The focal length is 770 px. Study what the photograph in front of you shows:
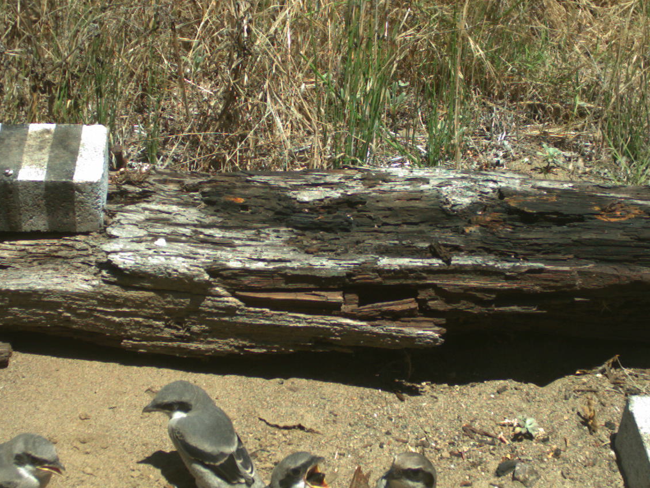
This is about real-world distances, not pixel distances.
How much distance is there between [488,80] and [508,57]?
0.21 m

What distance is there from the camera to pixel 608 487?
2.83m

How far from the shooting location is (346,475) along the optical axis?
9.44 ft

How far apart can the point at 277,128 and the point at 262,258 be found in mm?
1284

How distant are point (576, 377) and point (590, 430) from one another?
0.98 ft

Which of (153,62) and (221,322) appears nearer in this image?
(221,322)

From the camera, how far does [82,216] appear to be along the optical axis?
304 cm

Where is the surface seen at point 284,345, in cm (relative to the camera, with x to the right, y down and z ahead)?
(-16, 40, 313)

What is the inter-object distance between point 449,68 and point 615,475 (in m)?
2.56

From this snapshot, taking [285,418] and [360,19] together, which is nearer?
[285,418]

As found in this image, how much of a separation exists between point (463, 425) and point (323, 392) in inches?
22.7

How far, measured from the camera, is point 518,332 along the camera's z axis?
341 cm

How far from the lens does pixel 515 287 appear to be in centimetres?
300

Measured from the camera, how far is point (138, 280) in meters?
3.00

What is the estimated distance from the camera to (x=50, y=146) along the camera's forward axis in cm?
308

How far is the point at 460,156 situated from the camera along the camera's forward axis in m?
4.15

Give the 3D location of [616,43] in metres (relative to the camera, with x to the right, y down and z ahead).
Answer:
(1.85, -1.27, 4.81)

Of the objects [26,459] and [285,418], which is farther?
[285,418]

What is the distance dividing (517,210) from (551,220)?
0.47 ft

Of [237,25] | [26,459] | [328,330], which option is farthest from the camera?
[237,25]

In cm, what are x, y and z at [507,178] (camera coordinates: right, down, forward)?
(77, -28, 323)

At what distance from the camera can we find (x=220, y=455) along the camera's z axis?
2.57m

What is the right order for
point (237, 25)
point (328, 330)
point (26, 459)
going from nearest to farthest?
1. point (26, 459)
2. point (328, 330)
3. point (237, 25)
